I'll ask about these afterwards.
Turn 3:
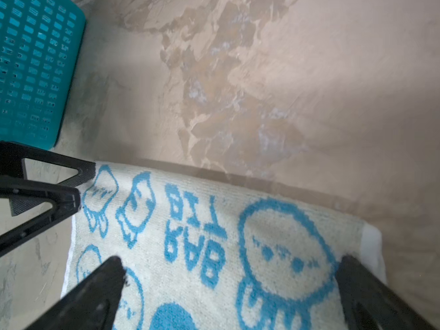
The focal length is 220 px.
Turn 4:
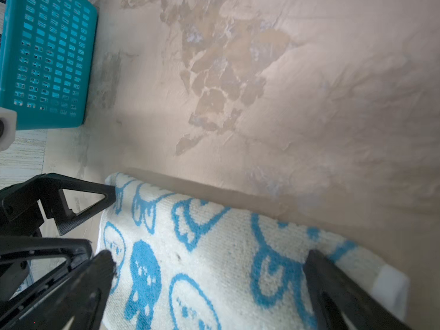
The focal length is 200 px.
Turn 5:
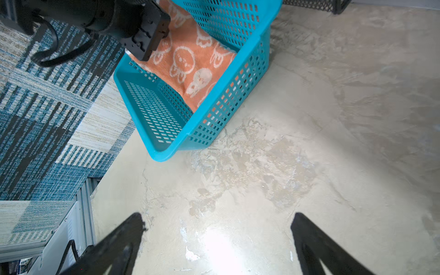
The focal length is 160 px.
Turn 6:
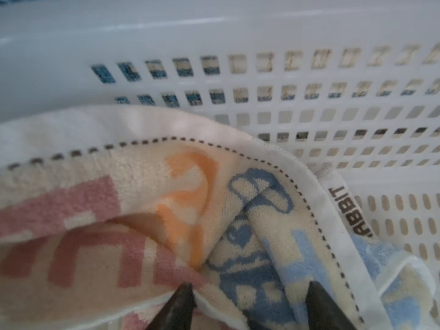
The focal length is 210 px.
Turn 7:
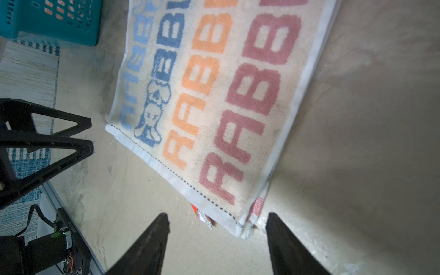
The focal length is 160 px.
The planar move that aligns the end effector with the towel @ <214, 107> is 1 millimetre to the left and 40 millimetres up.
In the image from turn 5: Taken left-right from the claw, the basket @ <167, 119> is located 105 millimetres to the left.
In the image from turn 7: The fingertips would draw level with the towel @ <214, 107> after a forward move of 93 millimetres.
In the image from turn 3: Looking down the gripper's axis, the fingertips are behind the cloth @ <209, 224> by 44 millimetres.
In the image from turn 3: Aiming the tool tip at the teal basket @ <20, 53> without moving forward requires 245 millimetres to the left and 60 millimetres up.
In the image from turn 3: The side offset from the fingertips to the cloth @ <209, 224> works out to 13 millimetres to the left.
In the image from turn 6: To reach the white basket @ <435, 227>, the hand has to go right.
